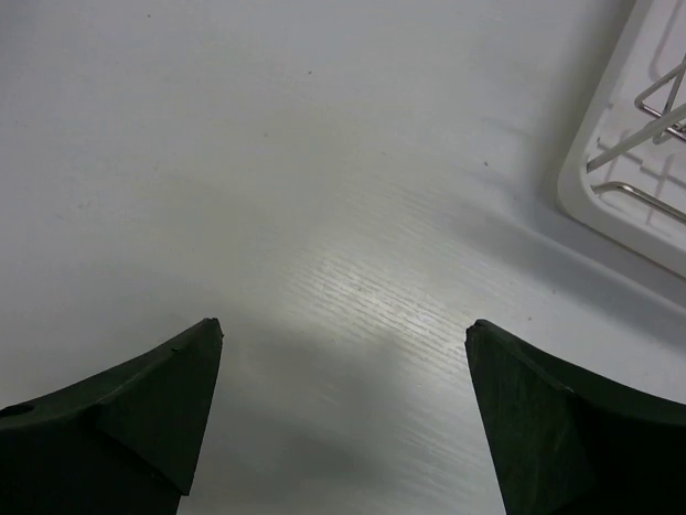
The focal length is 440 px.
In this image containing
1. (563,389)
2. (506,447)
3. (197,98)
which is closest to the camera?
(563,389)

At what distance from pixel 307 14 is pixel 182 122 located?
3.52 inches

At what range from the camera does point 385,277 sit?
215 mm

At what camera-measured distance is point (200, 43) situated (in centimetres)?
22.7

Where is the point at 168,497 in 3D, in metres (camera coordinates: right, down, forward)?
(-0.042, 0.058, 0.104)

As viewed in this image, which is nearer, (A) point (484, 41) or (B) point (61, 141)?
(B) point (61, 141)

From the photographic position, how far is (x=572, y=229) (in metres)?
0.227

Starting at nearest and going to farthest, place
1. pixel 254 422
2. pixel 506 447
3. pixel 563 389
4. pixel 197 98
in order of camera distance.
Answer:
pixel 563 389 < pixel 506 447 < pixel 254 422 < pixel 197 98

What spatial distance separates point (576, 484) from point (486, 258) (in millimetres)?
152

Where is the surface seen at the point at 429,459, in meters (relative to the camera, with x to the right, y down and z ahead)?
(0.041, 0.096, 0.202)

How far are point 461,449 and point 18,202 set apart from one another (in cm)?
24.1

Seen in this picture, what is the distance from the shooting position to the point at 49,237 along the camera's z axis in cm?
20.5

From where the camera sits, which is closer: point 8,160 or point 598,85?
point 8,160

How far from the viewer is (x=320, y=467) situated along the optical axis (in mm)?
198

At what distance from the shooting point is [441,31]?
240 millimetres

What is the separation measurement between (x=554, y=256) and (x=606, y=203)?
4.0 centimetres

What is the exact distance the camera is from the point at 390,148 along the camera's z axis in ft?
0.742

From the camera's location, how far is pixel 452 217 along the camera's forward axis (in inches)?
8.77

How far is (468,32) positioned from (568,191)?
0.345ft

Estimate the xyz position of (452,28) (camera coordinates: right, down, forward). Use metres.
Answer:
(0.061, -0.128, 0.241)

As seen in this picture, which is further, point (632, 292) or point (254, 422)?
point (632, 292)

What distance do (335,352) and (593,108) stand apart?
18.4 cm

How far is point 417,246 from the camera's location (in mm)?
219
